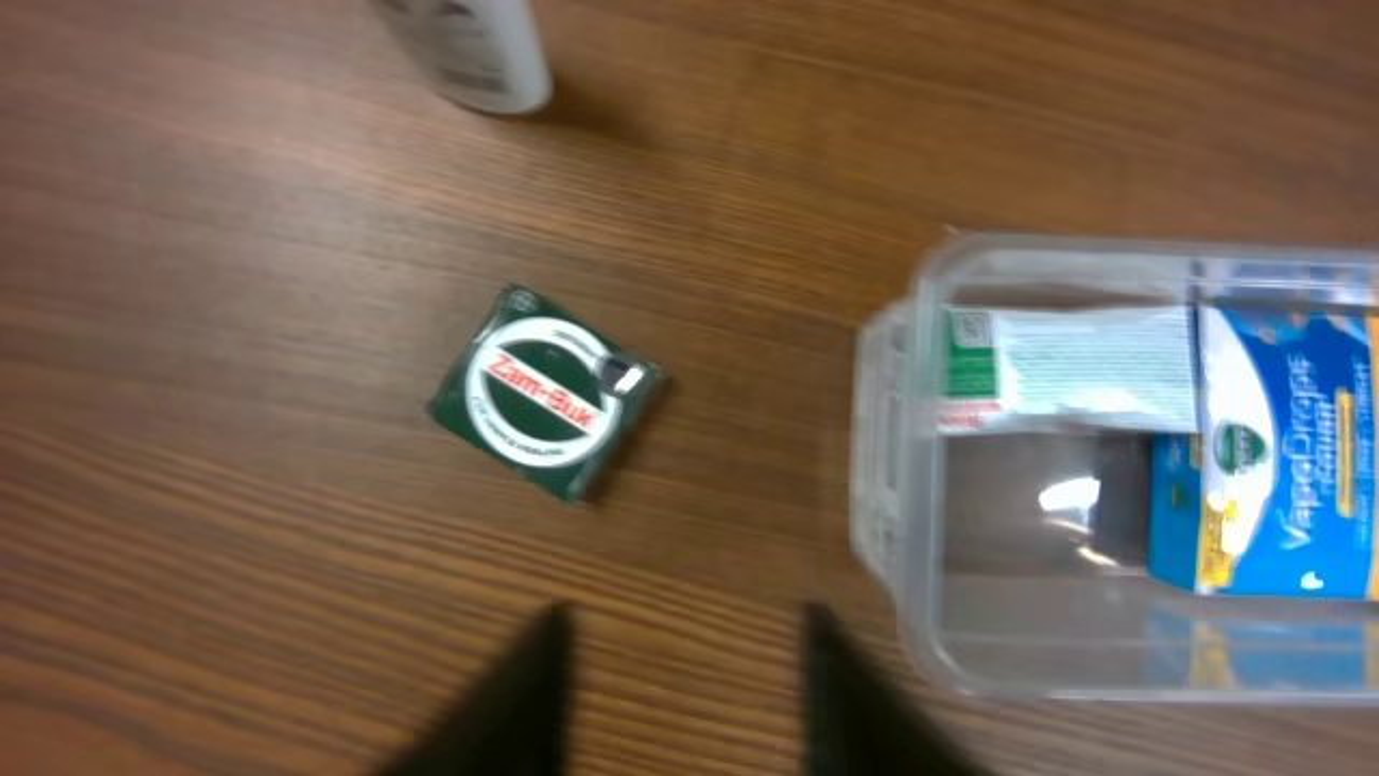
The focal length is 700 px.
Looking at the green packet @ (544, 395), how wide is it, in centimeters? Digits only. 6.6
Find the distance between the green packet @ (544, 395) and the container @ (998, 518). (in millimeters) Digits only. 197
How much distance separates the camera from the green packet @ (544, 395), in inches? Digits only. 10.4
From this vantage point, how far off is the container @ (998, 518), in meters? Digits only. 0.298
